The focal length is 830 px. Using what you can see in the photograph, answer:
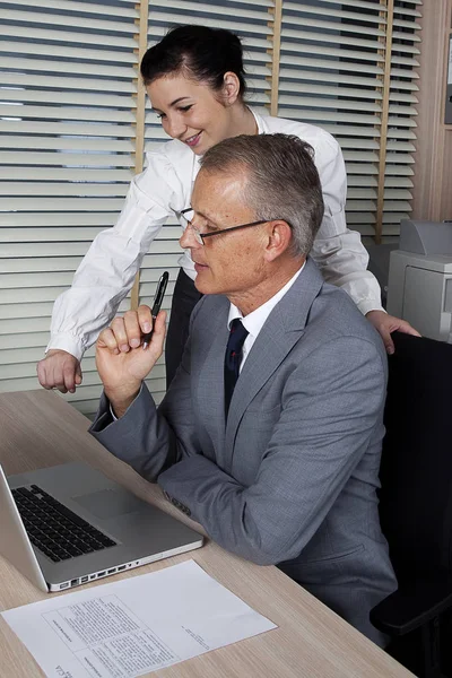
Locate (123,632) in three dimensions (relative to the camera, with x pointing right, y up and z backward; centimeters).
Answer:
(-13, -38, -108)

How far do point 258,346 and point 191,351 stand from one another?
30 cm

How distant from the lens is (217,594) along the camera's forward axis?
1191 millimetres

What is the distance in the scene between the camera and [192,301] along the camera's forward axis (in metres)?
2.45

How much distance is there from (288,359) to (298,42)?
2281 mm

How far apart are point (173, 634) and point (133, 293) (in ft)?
6.90

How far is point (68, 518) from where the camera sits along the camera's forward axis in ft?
4.67

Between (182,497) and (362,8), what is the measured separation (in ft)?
8.84

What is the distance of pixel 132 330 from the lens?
4.90 ft

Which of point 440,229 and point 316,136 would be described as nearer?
point 316,136

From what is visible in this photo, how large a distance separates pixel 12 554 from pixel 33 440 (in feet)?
2.03

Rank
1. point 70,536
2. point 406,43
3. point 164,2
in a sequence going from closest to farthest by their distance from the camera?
point 70,536, point 164,2, point 406,43

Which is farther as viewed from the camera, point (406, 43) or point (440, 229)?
point (406, 43)

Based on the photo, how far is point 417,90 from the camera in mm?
3627

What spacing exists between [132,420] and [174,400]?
0.66 ft

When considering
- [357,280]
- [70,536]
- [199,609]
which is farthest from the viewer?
[357,280]

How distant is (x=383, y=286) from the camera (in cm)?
334

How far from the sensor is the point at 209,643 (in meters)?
1.07

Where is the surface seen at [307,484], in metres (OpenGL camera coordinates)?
(0.13, -0.23, -1.30)

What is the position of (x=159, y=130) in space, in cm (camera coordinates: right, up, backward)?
(-24, 76, -304)

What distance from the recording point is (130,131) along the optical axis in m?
2.97

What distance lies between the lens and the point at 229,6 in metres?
3.14

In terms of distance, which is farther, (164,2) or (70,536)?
(164,2)
